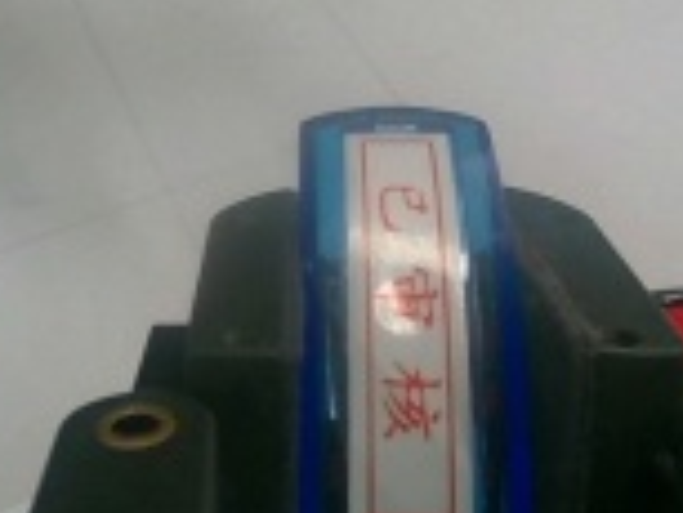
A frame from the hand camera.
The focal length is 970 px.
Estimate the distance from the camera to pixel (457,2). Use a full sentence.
The photo places pixel (457,2) at a depth of 39.8 centimetres.
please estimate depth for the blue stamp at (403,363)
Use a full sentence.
The blue stamp at (403,363) lies at roughly 8.7 centimetres from the camera.
